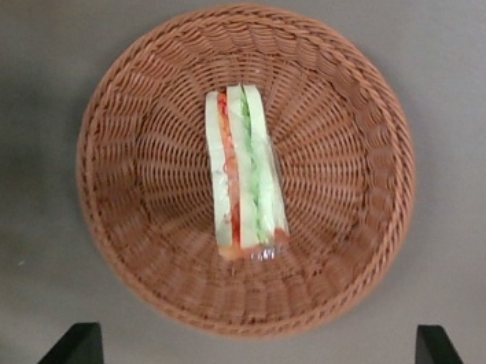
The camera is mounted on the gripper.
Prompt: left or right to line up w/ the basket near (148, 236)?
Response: left

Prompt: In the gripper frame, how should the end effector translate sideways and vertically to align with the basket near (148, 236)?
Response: left 133 mm, down 76 mm

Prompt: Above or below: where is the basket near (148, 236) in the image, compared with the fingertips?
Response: above

